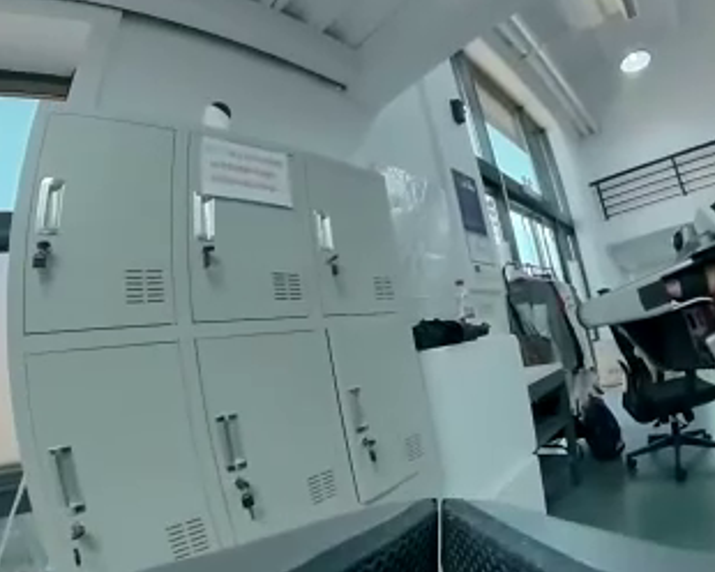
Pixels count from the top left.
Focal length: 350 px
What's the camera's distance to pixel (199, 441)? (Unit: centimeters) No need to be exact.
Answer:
60 cm
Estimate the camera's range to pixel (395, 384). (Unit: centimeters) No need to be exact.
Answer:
93 cm
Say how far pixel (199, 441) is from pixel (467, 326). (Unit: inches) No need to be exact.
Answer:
33 in
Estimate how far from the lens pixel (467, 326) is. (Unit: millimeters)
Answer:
1098 mm
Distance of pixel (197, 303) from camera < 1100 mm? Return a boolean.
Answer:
true
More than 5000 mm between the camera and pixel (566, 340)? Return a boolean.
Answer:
false
